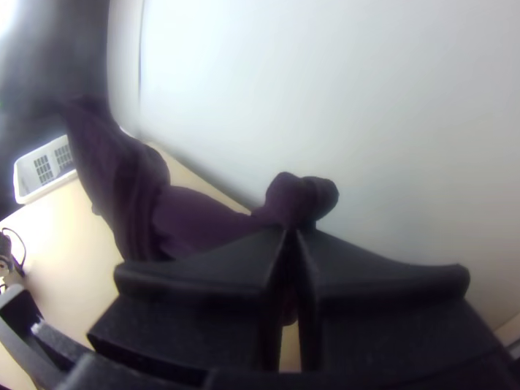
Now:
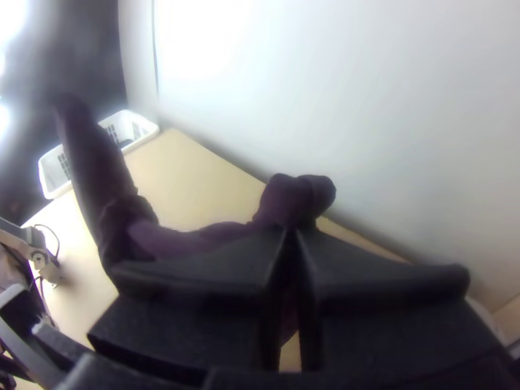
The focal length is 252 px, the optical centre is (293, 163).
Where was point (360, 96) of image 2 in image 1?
[347, 114]
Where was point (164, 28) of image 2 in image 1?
[151, 36]
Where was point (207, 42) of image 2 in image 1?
[192, 53]
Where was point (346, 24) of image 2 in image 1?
[337, 38]
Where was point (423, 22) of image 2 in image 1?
[418, 38]
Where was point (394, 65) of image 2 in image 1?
[384, 82]
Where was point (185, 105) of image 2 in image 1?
[165, 118]
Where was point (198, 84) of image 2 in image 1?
[179, 96]
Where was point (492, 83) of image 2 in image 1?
[486, 102]
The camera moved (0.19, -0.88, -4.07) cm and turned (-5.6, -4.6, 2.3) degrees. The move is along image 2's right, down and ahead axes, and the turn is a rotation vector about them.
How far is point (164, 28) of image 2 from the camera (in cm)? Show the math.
Same point in image 1: (151, 36)
Lens distortion: too large to triangulate
Depth ≈ 90.2 cm
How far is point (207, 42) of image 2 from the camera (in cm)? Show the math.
Same point in image 1: (192, 53)
Lens distortion: too large to triangulate
Depth ≈ 79.2 cm
